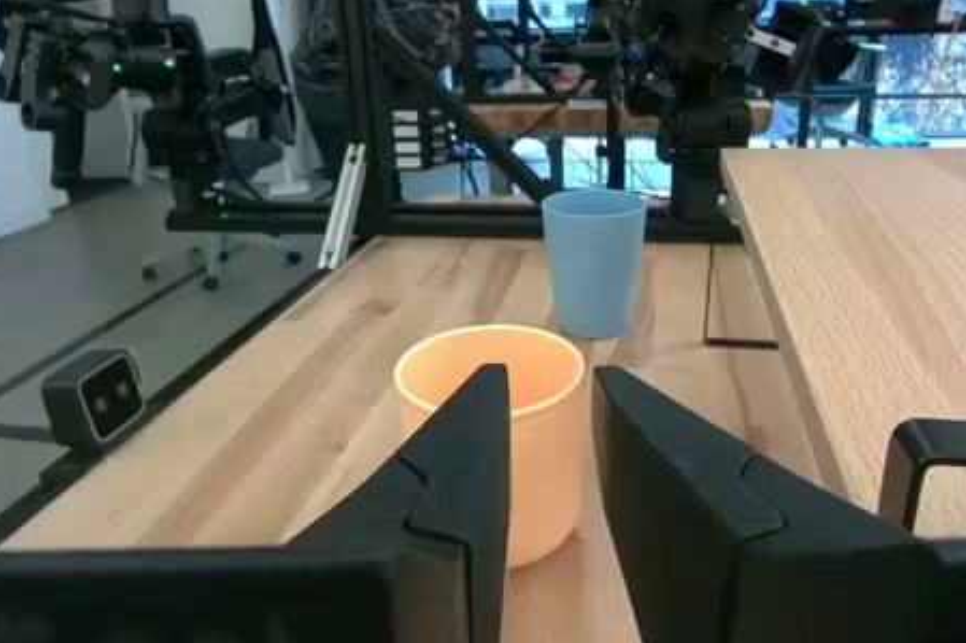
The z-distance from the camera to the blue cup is 494 millimeters.
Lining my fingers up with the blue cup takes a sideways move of 53 millimeters to the right.
